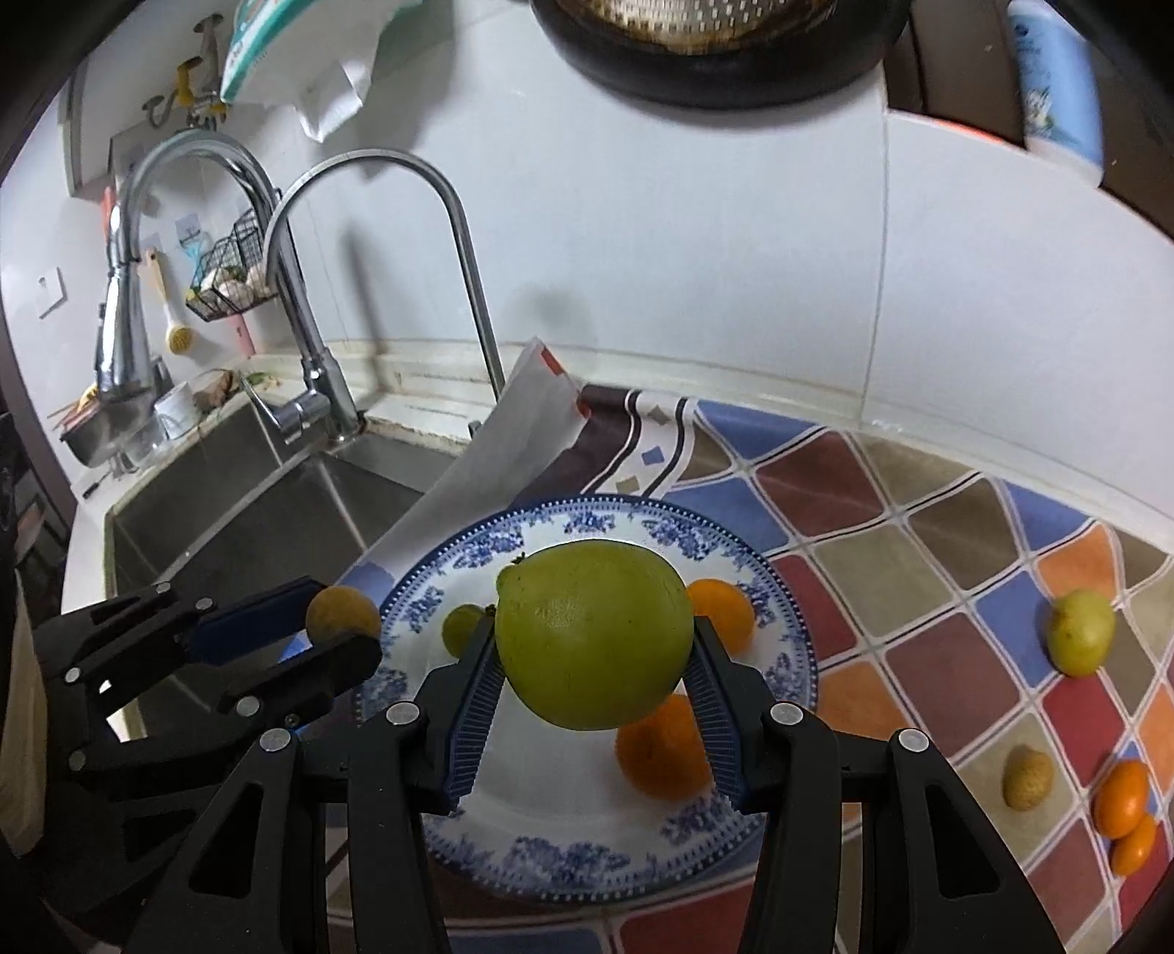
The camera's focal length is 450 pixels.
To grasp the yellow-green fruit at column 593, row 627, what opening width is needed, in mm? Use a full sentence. The span of the yellow-green fruit at column 593, row 627 from edge to edge is 46 millimetres.
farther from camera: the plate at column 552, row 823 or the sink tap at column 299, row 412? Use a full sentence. Of the pair the plate at column 552, row 823 and the sink tap at column 299, row 412, the one farther out is the sink tap.
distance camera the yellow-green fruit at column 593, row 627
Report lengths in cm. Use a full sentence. In camera coordinates, the yellow-green fruit at column 593, row 627 has a depth of 9.4 centimetres.
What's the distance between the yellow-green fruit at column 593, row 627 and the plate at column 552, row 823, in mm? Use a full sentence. As the crow flies, the yellow-green fruit at column 593, row 627 to the plate at column 552, row 823 is 108 millimetres.
